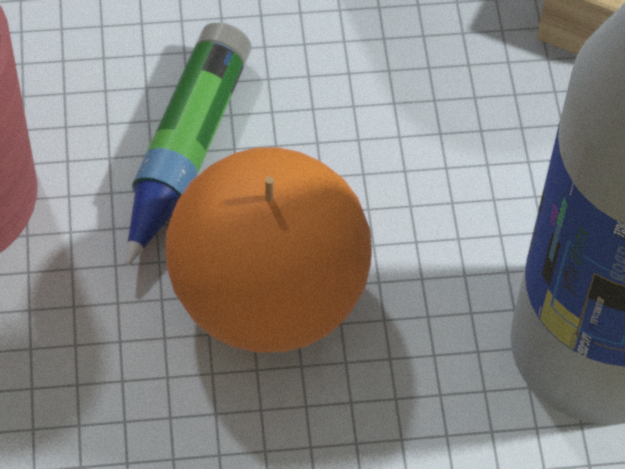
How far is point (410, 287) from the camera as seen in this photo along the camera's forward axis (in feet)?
2.024

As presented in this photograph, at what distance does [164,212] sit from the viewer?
615mm

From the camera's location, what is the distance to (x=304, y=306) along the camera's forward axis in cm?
56.2

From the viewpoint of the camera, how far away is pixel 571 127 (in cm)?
49.2

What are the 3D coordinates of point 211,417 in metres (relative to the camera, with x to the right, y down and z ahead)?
(-0.032, 0.058, 0.590)

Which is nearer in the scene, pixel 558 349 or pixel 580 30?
pixel 558 349

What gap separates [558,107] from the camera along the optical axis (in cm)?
65.7

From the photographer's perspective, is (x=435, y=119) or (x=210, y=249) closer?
(x=210, y=249)

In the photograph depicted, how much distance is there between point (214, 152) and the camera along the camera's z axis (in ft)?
2.111

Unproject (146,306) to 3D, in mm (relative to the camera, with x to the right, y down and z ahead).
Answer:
(-55, 24, 611)

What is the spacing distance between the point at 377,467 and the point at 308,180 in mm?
93

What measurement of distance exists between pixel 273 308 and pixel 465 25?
0.546ft

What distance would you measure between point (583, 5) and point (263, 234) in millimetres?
163

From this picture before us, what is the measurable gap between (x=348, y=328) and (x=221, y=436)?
57 mm

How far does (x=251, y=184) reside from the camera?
0.566 m

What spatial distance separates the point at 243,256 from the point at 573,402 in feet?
0.383

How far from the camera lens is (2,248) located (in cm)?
61.9

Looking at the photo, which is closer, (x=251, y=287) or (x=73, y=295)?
(x=251, y=287)

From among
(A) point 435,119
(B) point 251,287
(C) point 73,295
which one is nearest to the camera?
(B) point 251,287

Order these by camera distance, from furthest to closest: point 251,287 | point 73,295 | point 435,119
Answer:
point 435,119
point 73,295
point 251,287

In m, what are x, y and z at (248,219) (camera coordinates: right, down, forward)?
(-0.019, -0.005, 0.559)

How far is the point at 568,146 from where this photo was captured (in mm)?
498

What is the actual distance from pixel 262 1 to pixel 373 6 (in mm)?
41
